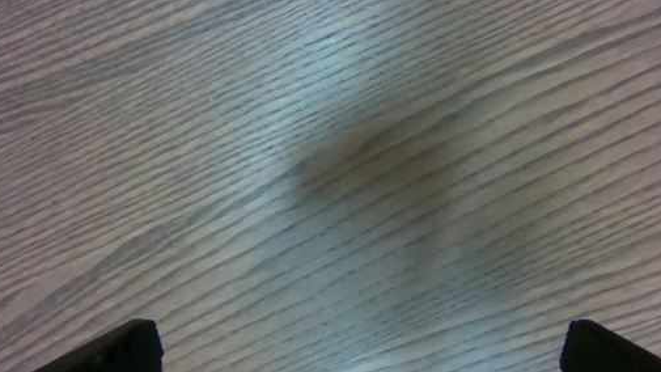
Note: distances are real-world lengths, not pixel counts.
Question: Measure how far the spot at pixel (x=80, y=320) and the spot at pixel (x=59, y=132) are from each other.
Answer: Around 11.0 cm

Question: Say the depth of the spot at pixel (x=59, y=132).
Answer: Around 23.6 cm

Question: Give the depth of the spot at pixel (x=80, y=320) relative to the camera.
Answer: Around 25.8 cm

